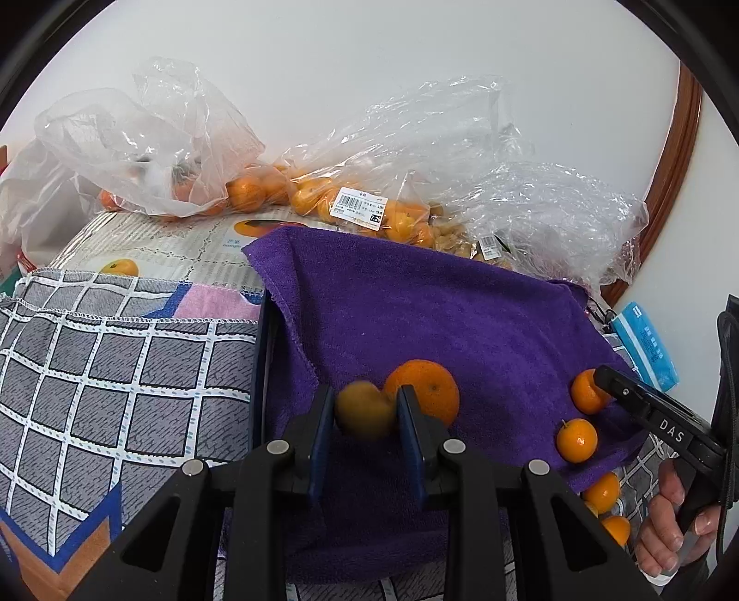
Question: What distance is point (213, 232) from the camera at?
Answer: ~229 mm.

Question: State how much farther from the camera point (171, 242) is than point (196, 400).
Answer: ~81 mm.

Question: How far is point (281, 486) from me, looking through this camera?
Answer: ~65 mm.

